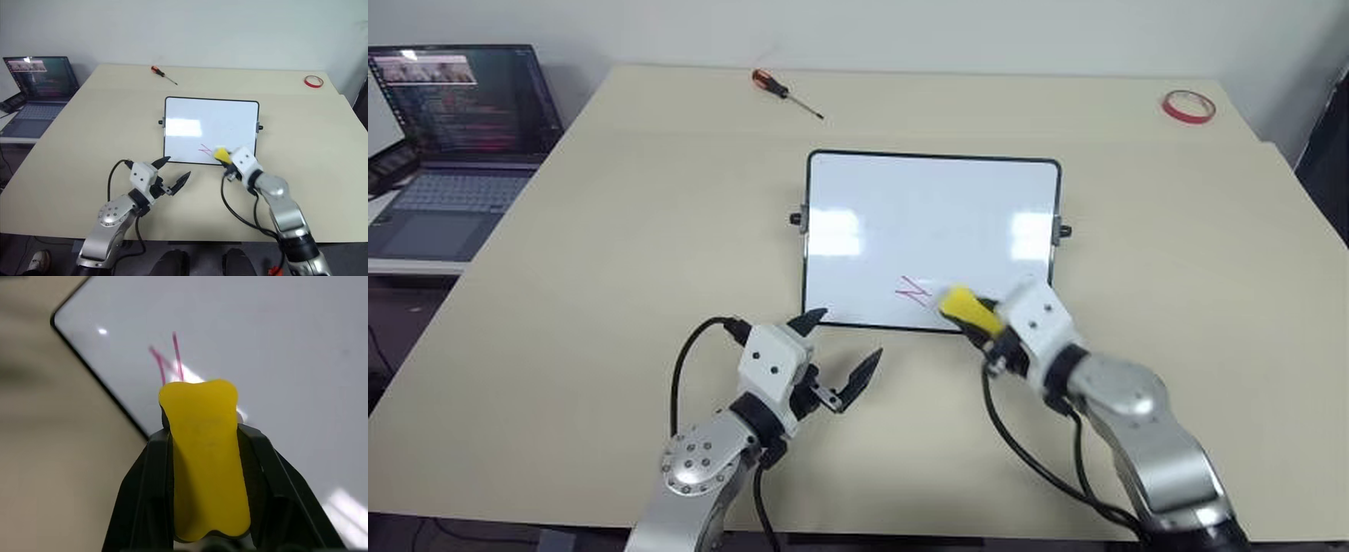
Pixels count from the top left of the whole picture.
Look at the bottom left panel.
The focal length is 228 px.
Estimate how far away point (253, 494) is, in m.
0.07
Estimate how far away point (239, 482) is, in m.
0.08
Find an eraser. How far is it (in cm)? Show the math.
Location: (205, 449)
Opposite edges: (196, 383), (211, 530)
Apparent size = √((211 - 196)² + (530 - 383)²) = 148 px
Real size ≈ 6.0 cm
Depth = focal length × real size / apparent size = 228 × 6.0 / 148 = 9.2 cm
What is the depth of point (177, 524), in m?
0.08
